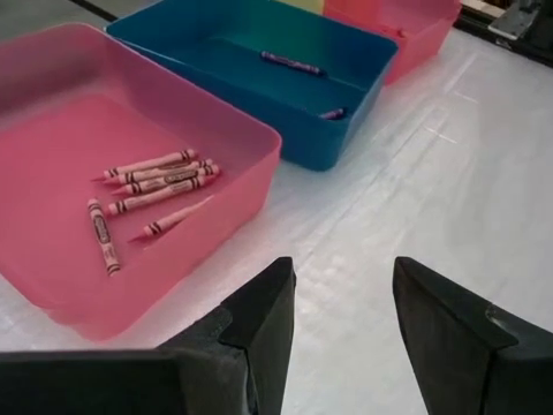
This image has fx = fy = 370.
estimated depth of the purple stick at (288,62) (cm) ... 49
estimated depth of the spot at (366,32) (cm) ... 43
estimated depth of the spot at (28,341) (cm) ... 24
